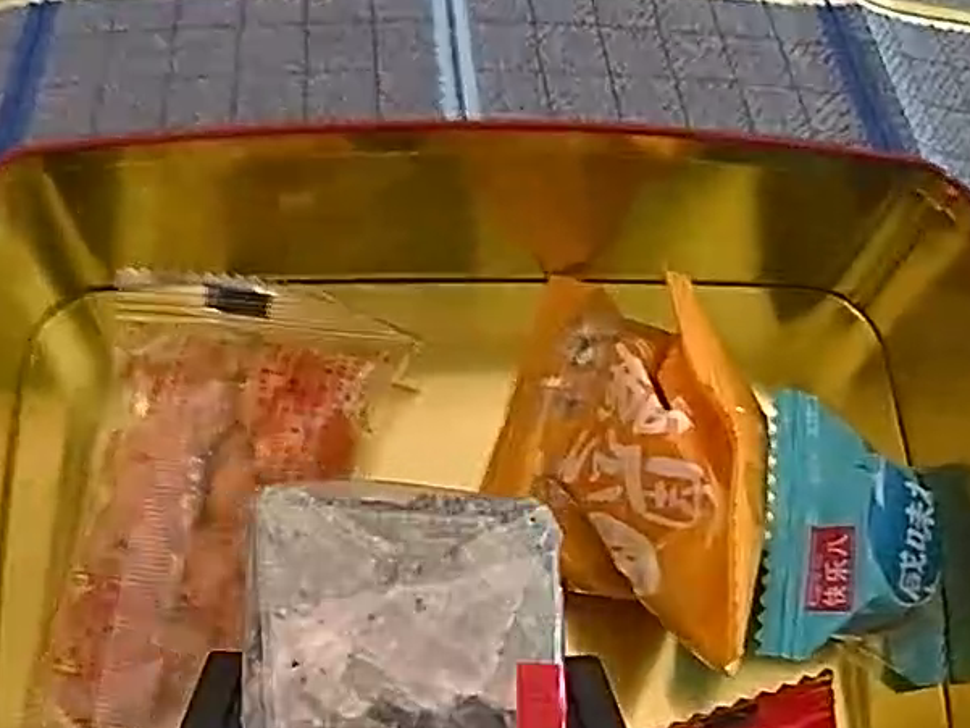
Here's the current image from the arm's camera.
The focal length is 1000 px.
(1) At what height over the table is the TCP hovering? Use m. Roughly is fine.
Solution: About 0.04 meters.
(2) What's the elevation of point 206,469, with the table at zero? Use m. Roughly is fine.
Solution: About 0.02 meters.
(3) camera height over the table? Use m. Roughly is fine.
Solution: About 0.17 meters.
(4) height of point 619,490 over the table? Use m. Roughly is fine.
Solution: About 0.03 meters.
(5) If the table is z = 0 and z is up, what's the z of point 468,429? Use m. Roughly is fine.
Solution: About 0.00 meters.
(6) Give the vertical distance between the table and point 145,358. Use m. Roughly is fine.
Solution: About 0.02 meters.
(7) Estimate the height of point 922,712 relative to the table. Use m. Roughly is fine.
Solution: About 0.00 meters.
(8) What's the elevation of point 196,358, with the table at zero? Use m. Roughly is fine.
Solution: About 0.02 meters.
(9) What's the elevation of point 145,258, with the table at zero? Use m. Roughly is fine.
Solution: About 0.02 meters.
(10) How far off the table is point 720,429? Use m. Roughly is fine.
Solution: About 0.04 meters.
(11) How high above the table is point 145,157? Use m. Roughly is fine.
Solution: About 0.05 meters.
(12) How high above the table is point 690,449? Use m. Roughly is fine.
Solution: About 0.04 meters.
